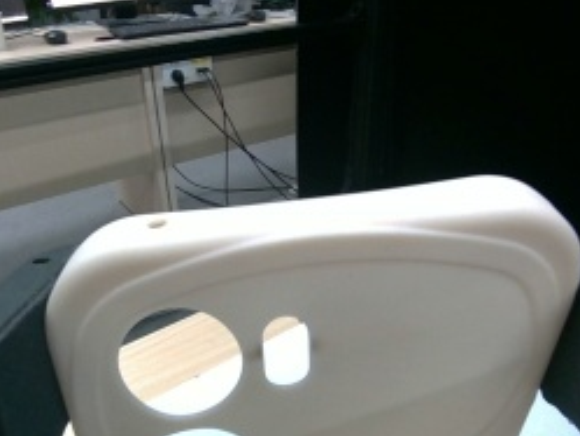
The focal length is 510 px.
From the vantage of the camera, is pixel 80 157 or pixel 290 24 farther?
pixel 80 157

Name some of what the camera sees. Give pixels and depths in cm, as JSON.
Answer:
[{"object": "phone case", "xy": [376, 339], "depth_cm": 7.8}]

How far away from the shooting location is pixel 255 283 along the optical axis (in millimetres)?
71

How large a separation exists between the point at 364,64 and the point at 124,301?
141.2cm

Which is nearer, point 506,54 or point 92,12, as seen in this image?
point 506,54

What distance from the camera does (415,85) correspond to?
136.3 cm

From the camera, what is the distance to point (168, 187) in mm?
1731

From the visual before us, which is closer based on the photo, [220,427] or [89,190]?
[220,427]

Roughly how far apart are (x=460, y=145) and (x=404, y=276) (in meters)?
1.317

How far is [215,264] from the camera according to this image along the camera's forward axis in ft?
0.228

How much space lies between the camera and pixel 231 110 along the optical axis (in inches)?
69.53

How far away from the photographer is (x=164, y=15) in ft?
5.969

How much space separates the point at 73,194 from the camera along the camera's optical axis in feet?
7.424

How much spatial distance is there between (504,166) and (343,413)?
4.114 feet

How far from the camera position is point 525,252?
77 millimetres

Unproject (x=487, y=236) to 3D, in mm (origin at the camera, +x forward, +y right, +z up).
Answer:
(75, 29, -3)

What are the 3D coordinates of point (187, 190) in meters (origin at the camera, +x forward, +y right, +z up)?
(2.203, -0.452, 0.122)

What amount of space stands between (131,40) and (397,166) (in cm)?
86.9
